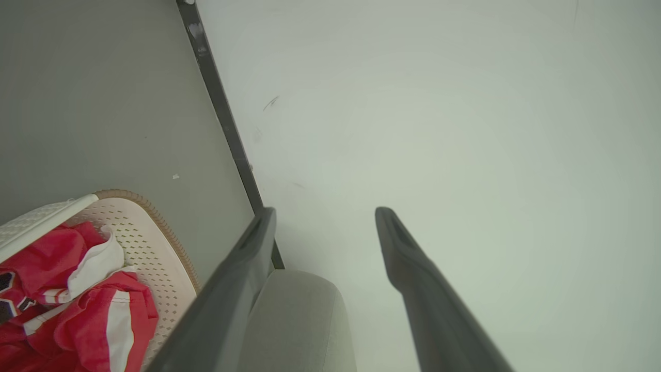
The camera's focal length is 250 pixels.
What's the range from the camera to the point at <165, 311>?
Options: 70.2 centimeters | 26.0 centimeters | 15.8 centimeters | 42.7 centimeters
42.7 centimeters
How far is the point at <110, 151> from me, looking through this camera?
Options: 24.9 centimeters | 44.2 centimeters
44.2 centimeters
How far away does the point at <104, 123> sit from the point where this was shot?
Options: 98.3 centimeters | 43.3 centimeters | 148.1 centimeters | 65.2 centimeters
43.3 centimeters
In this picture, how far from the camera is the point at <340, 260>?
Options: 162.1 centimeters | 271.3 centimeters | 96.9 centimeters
96.9 centimeters
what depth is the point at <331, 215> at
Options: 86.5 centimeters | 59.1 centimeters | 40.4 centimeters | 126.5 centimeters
86.5 centimeters
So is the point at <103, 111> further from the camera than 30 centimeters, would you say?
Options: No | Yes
Yes
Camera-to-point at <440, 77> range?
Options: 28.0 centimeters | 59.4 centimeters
59.4 centimeters
